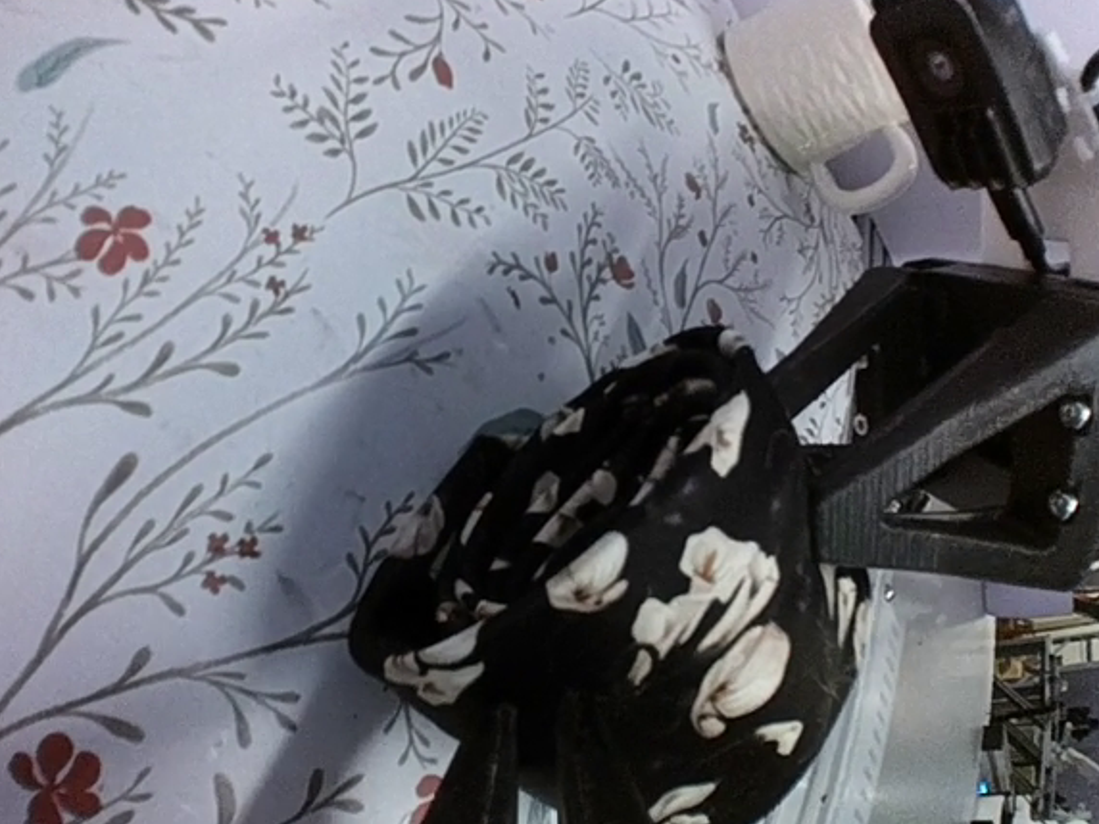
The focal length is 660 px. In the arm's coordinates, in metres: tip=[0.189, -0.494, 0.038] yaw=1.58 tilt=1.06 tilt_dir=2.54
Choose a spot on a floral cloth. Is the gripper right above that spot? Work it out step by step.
Floral cloth: at (658, 559)
Spot straight below the gripper: (538, 727)
Gap right in the image ≈ 0.000 m
Gap up in the image ≈ 0.025 m
Image right, in the arm's axes = (cos(yaw), sin(yaw)) = (cos(1.58), sin(1.58)) = (-0.009, 1.000)
Image up, in the arm's axes = (-sin(yaw), cos(yaw)) = (-1.000, -0.009)
Move = gap right × image right + gap up × image up = 0.000 × (-0.009, 1.000) + 0.025 × (-1.000, -0.009) = (-0.025, 0.000) m
Target = tip + move = (0.189, -0.494) + (-0.025, 0.000) = (0.164, -0.494) m
Distance to move = √((-0.025)² + 0.000²) = 0.025 m
Lined up (within 0.02 m)? 0.025 ≥ 0.02, so no
